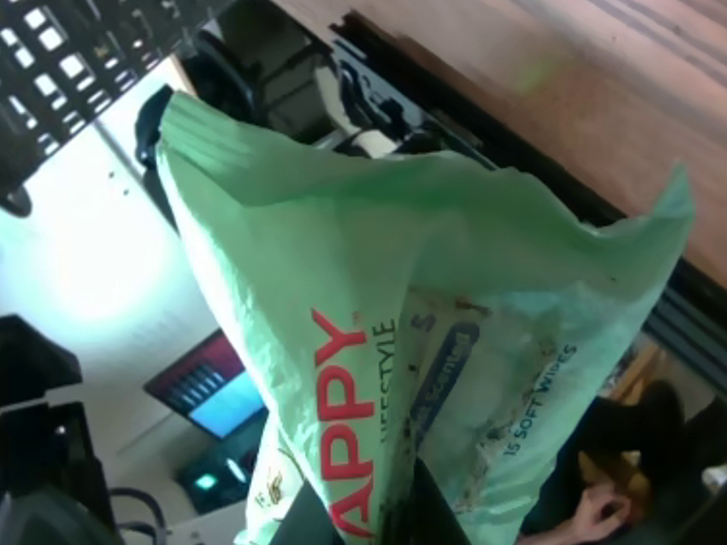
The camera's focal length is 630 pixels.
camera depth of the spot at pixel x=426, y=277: 94 mm
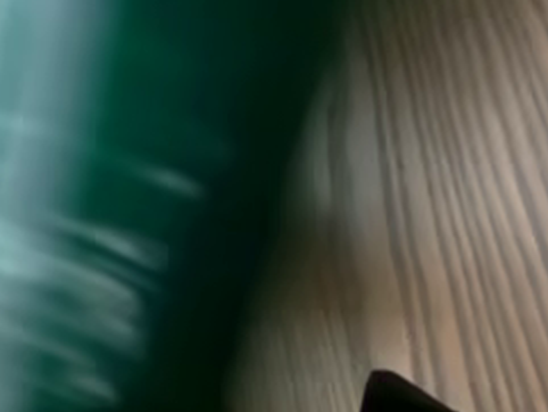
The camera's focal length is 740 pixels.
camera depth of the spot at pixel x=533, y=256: 348 mm
